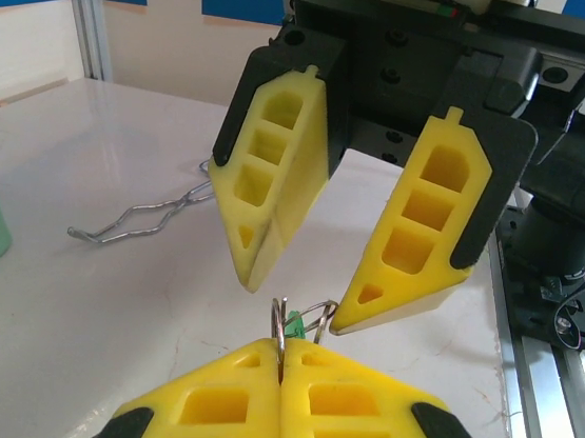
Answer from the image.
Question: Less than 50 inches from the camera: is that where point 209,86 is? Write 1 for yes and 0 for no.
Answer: 1

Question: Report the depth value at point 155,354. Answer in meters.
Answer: Its depth is about 0.29 meters.

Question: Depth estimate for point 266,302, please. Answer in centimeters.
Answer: Roughly 34 centimeters.

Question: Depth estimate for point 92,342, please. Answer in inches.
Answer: 11 inches from the camera.

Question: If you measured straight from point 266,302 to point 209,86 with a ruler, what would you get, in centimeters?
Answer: I get 55 centimeters.

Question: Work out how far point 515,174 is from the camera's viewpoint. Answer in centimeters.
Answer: Estimated at 10 centimeters.

